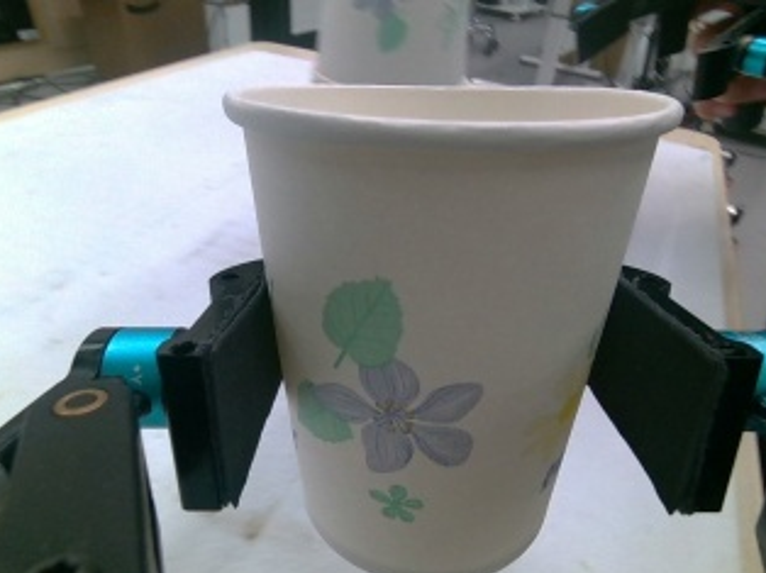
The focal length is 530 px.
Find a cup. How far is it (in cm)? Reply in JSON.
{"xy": [391, 42], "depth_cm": 20.7}
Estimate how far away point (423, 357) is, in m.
0.074
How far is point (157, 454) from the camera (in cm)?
18.3
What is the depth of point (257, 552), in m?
0.159
